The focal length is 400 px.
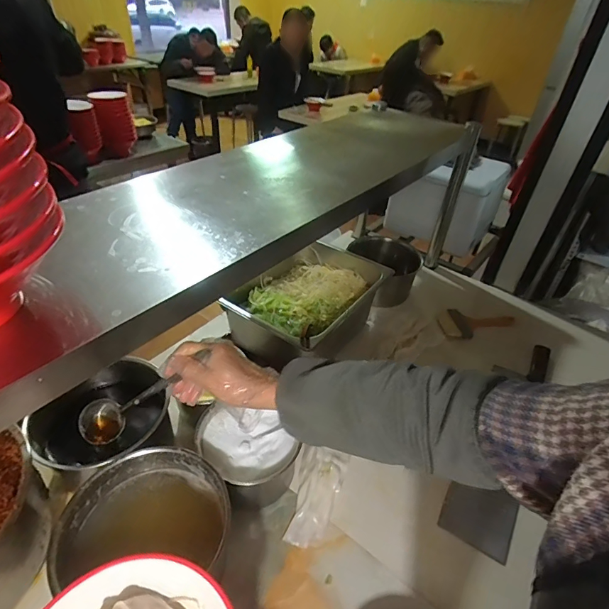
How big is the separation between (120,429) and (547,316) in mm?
1004

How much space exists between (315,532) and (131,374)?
15.51 inches

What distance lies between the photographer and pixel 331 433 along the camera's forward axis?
454 millimetres

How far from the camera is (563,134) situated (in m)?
1.009

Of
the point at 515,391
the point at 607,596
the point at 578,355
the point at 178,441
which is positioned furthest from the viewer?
the point at 578,355

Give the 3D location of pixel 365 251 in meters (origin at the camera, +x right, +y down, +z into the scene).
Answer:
(0.171, -0.148, 1.111)

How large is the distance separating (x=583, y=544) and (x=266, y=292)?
700mm

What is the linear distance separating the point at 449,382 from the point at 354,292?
0.505 m

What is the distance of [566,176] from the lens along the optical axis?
121.0 cm

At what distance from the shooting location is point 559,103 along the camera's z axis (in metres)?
1.026

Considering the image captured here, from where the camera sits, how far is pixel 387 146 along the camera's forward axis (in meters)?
1.071

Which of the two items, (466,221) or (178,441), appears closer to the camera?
(178,441)

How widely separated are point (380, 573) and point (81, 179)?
1.519 meters

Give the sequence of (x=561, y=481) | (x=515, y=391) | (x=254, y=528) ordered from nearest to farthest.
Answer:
(x=561, y=481) → (x=515, y=391) → (x=254, y=528)

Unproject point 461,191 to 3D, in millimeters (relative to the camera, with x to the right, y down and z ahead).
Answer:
(432, -312, 1097)

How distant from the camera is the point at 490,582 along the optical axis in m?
0.560

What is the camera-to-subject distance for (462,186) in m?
1.085

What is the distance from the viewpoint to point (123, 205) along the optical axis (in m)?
0.538

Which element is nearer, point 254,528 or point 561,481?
point 561,481

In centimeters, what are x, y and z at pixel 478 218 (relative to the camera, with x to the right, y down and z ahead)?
(55.4, -27.5, 127.1)

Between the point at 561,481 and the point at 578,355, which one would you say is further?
the point at 578,355

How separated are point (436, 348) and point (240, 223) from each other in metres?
0.599

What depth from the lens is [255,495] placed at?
617 mm
